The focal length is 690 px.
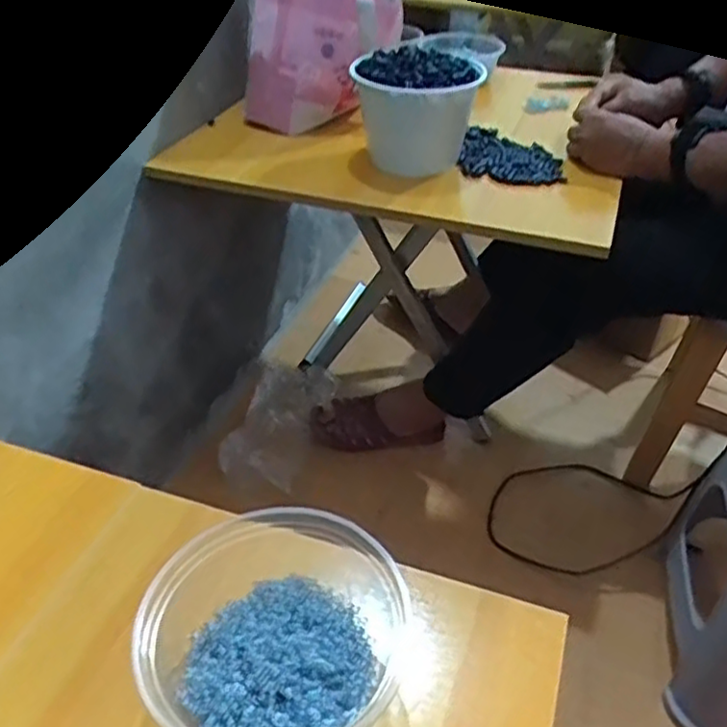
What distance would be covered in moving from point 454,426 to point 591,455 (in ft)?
0.877

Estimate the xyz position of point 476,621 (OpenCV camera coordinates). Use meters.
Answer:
(0.067, 0.153, 0.411)

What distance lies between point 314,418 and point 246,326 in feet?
0.717

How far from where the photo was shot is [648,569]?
100.7 centimetres

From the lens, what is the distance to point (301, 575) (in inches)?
16.24

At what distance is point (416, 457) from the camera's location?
118.4cm

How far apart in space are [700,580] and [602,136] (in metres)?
0.663

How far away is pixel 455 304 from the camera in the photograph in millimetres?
1422

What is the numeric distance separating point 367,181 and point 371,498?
499 millimetres

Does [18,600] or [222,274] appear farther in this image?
[222,274]

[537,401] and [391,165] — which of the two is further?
[537,401]

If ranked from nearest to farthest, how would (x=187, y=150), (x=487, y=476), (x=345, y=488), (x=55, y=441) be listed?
(x=55, y=441), (x=187, y=150), (x=345, y=488), (x=487, y=476)

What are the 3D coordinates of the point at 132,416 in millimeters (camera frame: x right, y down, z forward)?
(-336, 78, 1009)

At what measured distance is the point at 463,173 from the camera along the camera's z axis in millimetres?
909

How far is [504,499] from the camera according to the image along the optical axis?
1161 mm

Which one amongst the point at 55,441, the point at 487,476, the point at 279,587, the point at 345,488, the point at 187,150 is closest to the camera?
the point at 279,587

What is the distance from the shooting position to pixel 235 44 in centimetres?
98.6

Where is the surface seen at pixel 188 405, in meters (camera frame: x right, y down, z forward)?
(-0.288, 0.069, 1.145)

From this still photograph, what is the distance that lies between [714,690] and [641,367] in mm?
682

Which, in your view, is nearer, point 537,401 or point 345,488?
point 345,488

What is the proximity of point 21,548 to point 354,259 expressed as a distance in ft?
4.132

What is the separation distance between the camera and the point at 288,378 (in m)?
1.259

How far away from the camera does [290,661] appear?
360 mm
